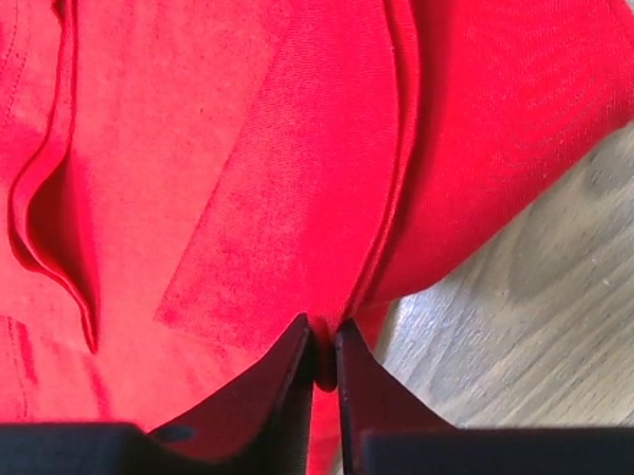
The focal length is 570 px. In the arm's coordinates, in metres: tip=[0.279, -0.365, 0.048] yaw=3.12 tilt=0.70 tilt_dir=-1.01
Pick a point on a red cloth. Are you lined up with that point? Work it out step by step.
Red cloth: at (180, 127)
Where the gripper would land if it went straight down: (322, 326)
Gap right in the picture ≈ -0.065 m
Gap up in the picture ≈ 0.048 m
Picture right, in the arm's axes = (cos(yaw), sin(yaw)) = (cos(3.12), sin(3.12)) = (-1.000, 0.022)
Picture up, in the arm's axes = (-sin(yaw), cos(yaw)) = (-0.022, -1.000)
Move = gap right * picture right + gap up * picture up = -0.065 * (-1.000, 0.022) + 0.048 * (-0.022, -1.000) = (0.064, -0.049) m
Goal = tip + move = (0.279, -0.365) + (0.064, -0.049) = (0.343, -0.414) m
Length of the move = sqrt(0.064^2 + (-0.049)^2) = 0.081 m
Lined up (within 0.02 m)? 0.081 >= 0.02, so no
